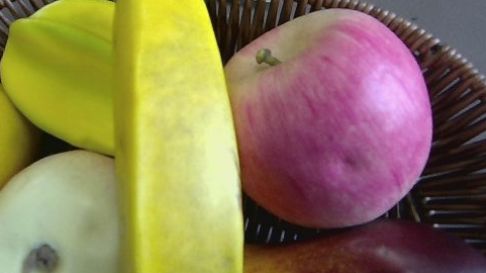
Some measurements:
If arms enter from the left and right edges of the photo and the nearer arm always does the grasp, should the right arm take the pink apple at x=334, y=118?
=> yes
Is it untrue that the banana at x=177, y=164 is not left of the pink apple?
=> yes
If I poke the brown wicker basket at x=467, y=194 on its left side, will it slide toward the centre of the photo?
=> no
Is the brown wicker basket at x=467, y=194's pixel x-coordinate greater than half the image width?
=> yes
